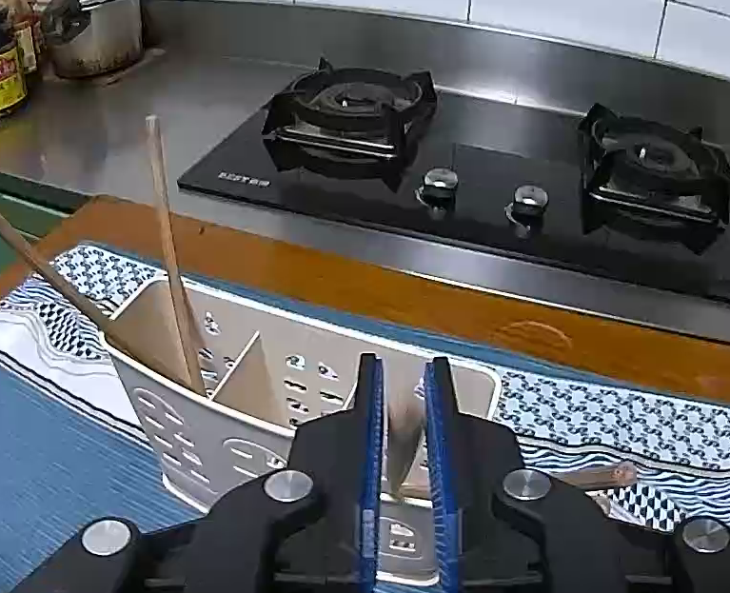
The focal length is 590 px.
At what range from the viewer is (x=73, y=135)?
0.820 m

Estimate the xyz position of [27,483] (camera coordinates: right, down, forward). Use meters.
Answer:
(-0.243, 0.141, 0.358)

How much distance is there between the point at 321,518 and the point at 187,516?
319mm

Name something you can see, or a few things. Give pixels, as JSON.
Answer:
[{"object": "blurred chopstick", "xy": [403, 437]}]

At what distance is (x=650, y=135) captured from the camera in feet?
2.446

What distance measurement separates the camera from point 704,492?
1.174ft

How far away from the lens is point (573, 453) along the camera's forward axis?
39.2 centimetres

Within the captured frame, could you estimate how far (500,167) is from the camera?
0.763m

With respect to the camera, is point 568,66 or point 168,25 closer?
point 568,66

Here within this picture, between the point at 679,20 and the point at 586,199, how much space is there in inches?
15.73

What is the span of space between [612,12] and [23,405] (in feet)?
3.159

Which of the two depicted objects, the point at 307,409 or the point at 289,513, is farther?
the point at 307,409

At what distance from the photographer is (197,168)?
732 mm

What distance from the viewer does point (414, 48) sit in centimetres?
94.6

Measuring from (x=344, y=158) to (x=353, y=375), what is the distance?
20.25 inches

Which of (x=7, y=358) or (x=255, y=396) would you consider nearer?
(x=255, y=396)

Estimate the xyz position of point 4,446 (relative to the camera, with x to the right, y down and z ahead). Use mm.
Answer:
(-275, 122, 378)

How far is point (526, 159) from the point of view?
0.780 m
